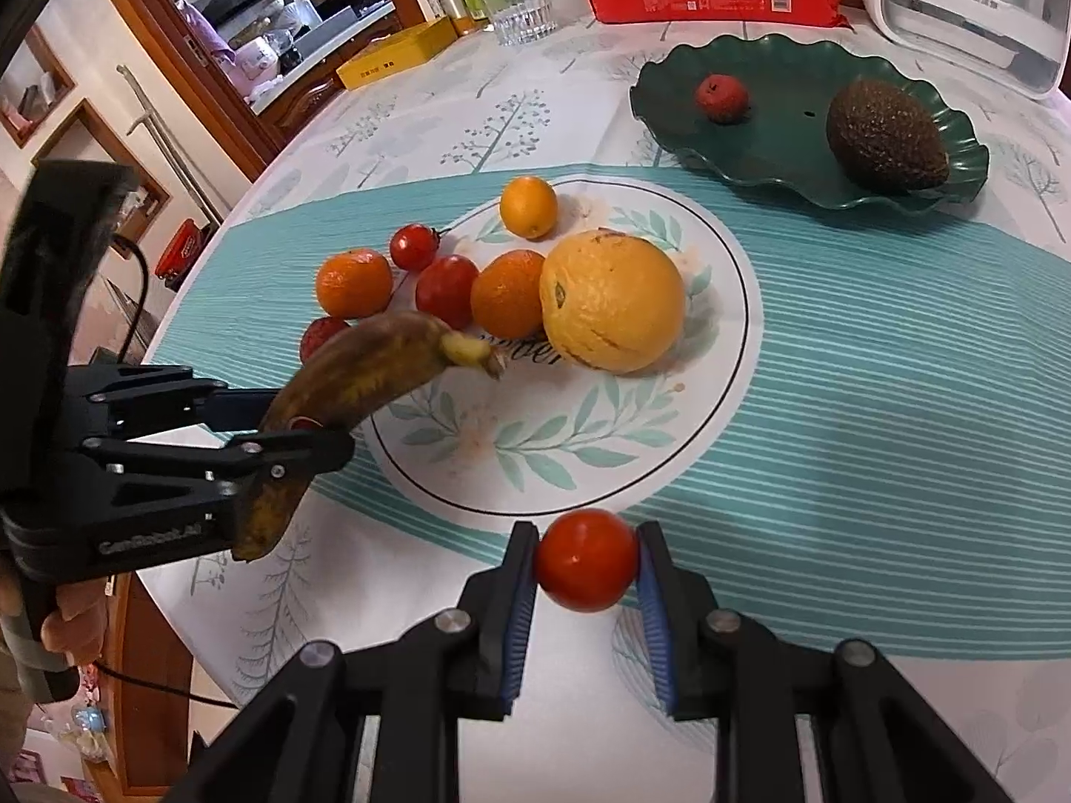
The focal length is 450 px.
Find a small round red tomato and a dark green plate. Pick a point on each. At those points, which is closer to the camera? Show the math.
Small round red tomato: at (585, 560), depth ≈ 10.2 cm
Dark green plate: at (791, 78), depth ≈ 24.4 cm
Comparison: 10.2 < 24.4
Closer to the camera: small round red tomato
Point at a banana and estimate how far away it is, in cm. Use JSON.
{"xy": [396, 352], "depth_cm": 15.1}
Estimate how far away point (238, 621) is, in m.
0.18
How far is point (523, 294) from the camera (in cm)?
17.6
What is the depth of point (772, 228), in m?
0.20
